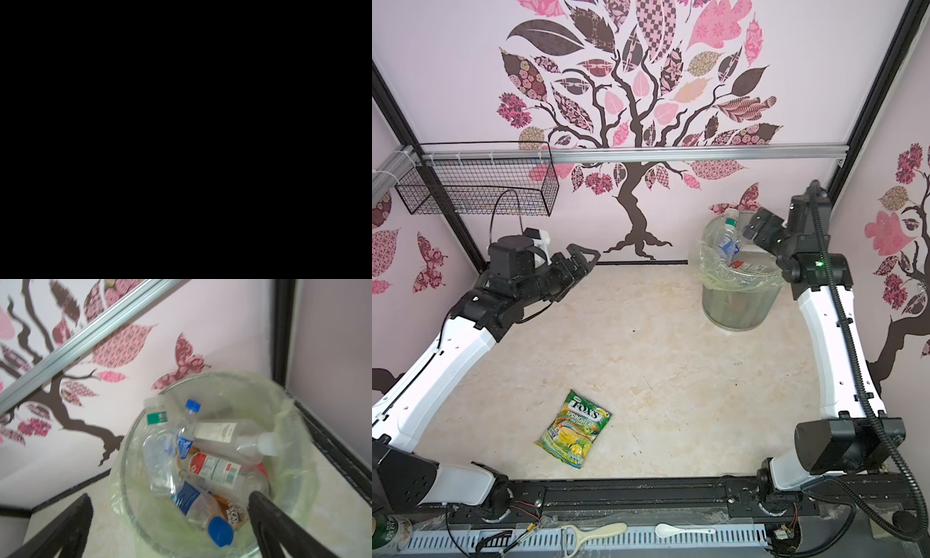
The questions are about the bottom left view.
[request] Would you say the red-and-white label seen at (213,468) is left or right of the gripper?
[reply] right
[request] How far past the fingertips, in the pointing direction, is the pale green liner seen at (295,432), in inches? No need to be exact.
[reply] 3 inches
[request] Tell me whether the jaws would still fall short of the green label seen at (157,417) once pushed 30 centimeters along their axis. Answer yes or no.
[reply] no
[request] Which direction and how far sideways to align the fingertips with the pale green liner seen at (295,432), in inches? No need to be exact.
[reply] right 6 inches
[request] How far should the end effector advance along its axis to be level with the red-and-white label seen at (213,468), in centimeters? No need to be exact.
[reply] 16 centimeters
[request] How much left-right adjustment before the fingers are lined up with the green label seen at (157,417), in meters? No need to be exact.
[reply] left 0.02 meters
